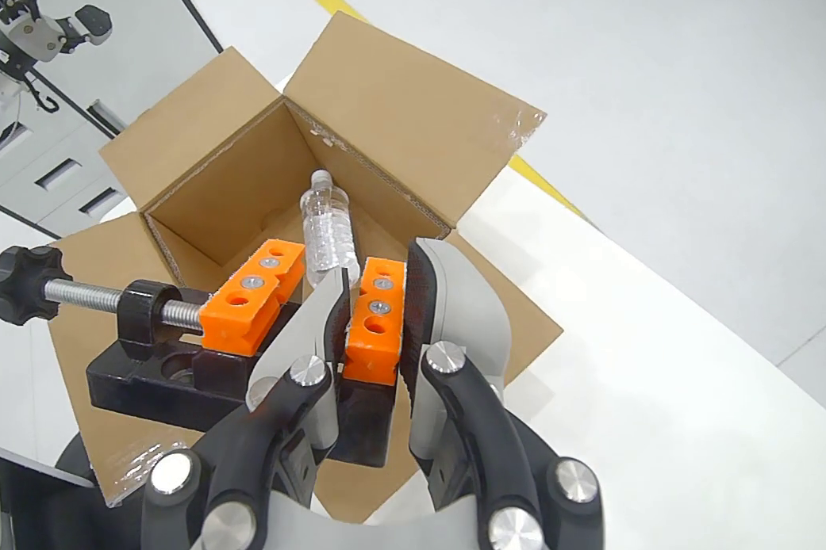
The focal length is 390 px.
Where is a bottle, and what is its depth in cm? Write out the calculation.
Pixel: (324, 202)
Edges: (304, 232), (352, 227)
Apparent size = √((352 - 304)² + (232 - 227)²) = 48 px
Real size ≈ 6.3 cm
Depth = focal length · real size / apparent size = 390 · 6.3 / 48 = 51.2 cm
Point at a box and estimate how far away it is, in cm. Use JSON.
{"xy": [215, 167], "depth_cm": 48.3}
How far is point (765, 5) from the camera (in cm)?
130.2
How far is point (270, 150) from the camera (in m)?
0.52
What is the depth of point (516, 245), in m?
0.47
